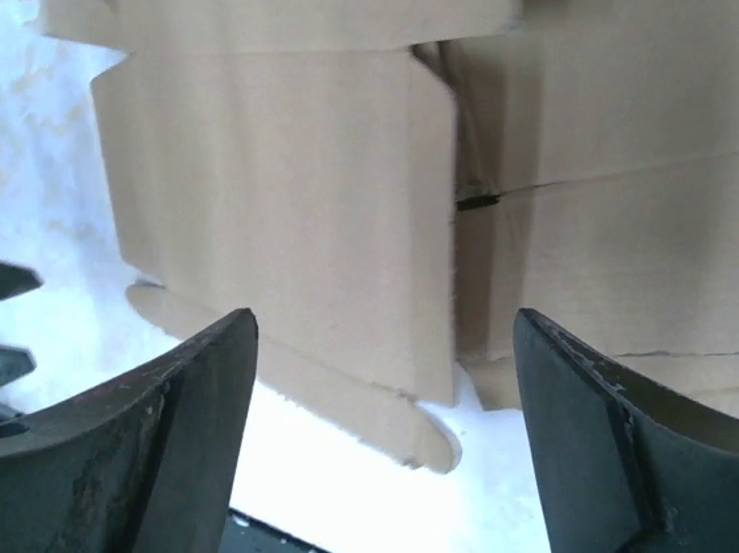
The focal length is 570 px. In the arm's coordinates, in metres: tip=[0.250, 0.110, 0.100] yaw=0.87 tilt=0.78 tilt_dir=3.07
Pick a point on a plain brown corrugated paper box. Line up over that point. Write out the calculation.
Plain brown corrugated paper box: at (299, 9)
Where the gripper would land: (471, 262)
Error right in the image ≈ -0.069 m
Error up in the image ≈ 0.085 m
Image right, in the arm's axes = (cos(yaw), sin(yaw)) = (cos(0.87), sin(0.87)) = (0.645, 0.764)
Image up, in the arm's axes = (-sin(yaw), cos(yaw)) = (-0.764, 0.645)
Move = error right × image right + error up × image up = -0.069 × (0.645, 0.764) + 0.085 × (-0.764, 0.645) = (-0.109, 0.002) m
Goal = tip + move = (0.250, 0.110) + (-0.109, 0.002) = (0.141, 0.112) m
Distance to move = √((-0.109)² + 0.002²) = 0.109 m
Lined up already (within 0.02 m)? 0.109 ≥ 0.02, so no
